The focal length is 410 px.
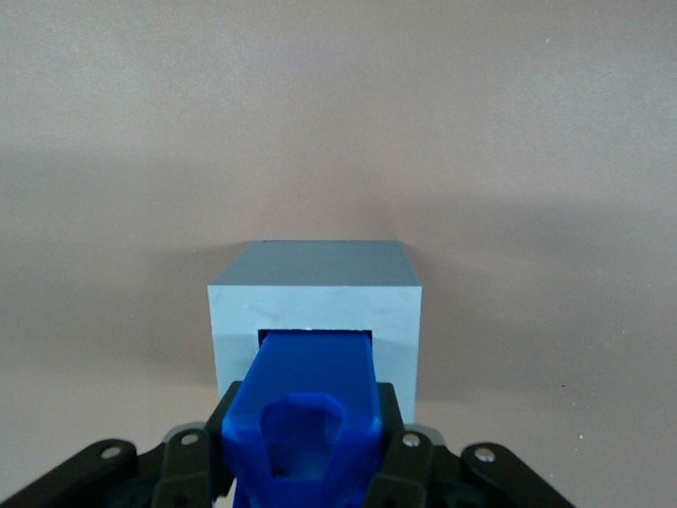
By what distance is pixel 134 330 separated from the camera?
261 millimetres

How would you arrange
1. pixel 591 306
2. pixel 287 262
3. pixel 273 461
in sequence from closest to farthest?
pixel 273 461
pixel 287 262
pixel 591 306

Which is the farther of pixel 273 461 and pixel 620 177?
pixel 620 177

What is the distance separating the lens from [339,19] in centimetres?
21.5

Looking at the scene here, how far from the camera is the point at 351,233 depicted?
245 millimetres

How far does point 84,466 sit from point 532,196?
0.24 meters

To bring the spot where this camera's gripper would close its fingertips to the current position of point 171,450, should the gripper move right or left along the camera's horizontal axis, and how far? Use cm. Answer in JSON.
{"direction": "left", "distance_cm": 3.3}

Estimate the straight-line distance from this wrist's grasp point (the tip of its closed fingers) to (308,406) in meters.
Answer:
0.03

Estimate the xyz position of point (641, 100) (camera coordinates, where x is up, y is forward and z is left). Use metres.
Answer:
(0.087, 0.226, -0.167)

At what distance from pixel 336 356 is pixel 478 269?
136mm

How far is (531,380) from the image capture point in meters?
0.27

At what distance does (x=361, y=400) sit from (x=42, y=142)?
0.765 feet

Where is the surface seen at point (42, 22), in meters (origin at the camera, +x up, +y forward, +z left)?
(0.123, 0.214, 0.159)

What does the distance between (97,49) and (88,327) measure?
0.546 ft

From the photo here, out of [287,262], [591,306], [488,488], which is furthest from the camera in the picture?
[591,306]

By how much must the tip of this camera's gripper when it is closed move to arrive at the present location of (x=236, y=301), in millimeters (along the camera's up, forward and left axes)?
(34, 13, 34)

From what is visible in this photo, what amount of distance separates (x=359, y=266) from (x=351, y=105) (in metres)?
0.09

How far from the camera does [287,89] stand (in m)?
0.22

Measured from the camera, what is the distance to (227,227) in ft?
0.80

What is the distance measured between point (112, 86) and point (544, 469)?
375 mm

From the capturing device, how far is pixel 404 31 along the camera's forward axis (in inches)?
8.52

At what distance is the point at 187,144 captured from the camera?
23.1cm

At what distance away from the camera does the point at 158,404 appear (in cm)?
27.6

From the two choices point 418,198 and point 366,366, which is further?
point 418,198

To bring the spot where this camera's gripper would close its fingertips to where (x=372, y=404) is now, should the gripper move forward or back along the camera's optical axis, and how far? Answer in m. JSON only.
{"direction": "back", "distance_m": 0.034}

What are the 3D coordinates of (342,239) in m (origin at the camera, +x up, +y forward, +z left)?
(0.009, 0.246, 0.001)
